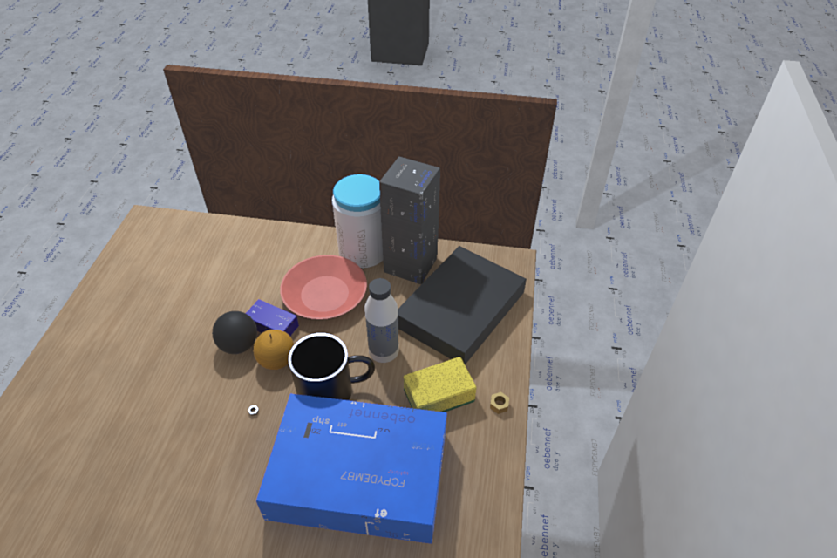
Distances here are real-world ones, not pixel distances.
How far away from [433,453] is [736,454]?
403 millimetres

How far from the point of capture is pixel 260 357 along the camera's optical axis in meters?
0.953

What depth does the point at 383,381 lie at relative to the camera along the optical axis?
97.4 cm

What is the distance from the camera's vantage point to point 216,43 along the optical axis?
10.895 feet

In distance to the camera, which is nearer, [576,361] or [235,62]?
[576,361]

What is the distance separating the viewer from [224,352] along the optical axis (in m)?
1.009

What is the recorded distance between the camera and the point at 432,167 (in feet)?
3.285

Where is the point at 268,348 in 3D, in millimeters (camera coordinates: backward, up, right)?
(-950, -102, -221)

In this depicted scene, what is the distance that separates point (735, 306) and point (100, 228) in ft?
7.181

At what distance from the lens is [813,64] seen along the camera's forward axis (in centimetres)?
319.3

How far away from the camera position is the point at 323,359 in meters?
0.966

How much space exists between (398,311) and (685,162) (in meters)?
2.055

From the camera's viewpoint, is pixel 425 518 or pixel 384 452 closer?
pixel 425 518

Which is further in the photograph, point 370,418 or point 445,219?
point 445,219

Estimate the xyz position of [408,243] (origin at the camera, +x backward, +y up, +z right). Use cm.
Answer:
(-104.6, 5.7, -1.6)

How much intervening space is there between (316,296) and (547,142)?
0.565 meters

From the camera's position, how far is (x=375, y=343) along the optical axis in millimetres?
965

